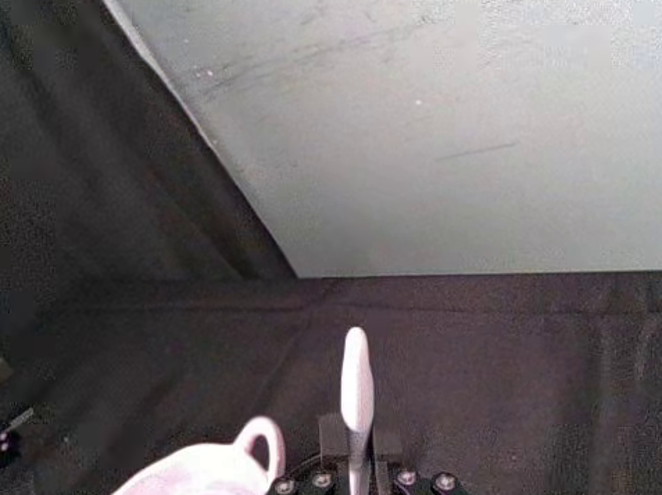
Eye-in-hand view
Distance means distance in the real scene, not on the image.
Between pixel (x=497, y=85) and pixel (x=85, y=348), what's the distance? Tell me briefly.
635 mm or so.

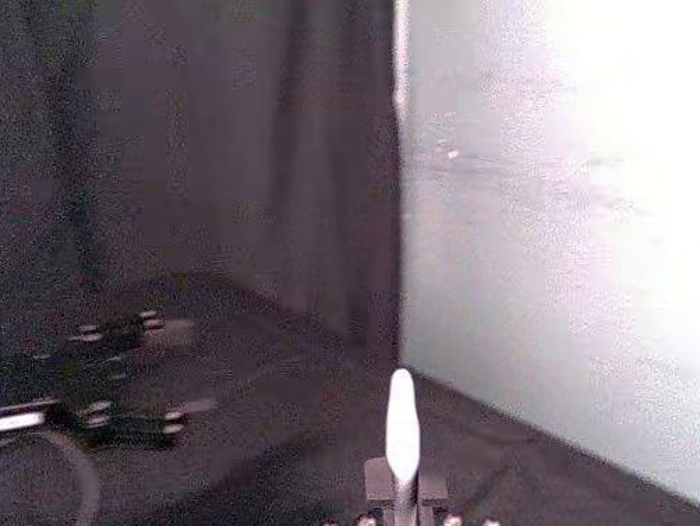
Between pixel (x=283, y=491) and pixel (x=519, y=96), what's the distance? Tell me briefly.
594 mm or so.

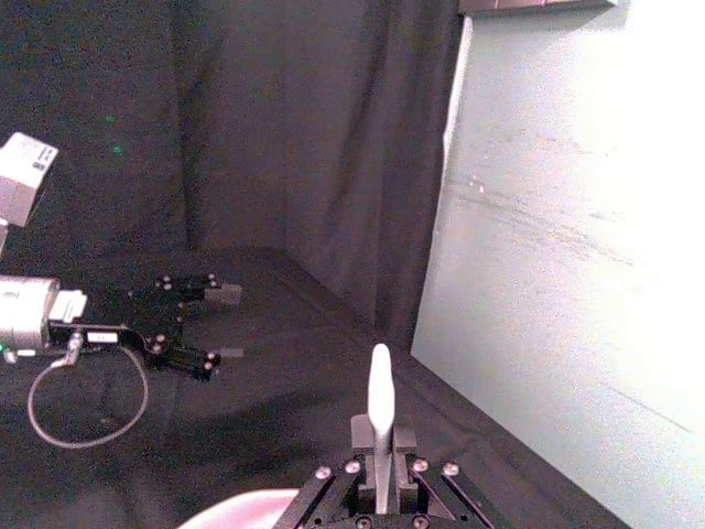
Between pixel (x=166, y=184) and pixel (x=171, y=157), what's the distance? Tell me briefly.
52 mm or so.

